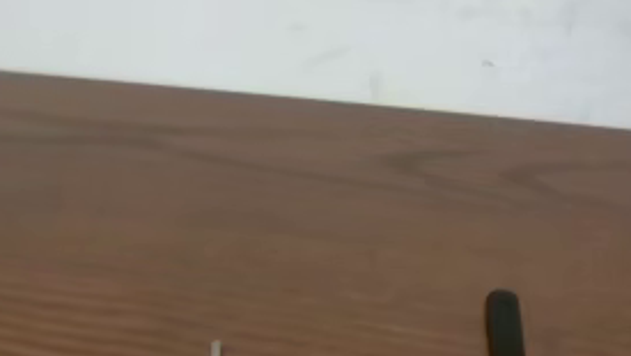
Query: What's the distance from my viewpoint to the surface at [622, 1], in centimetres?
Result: 54.6 centimetres
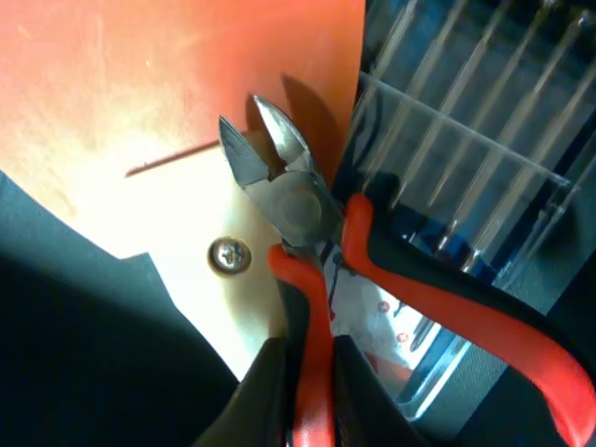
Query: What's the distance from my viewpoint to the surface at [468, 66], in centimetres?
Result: 11.1 centimetres
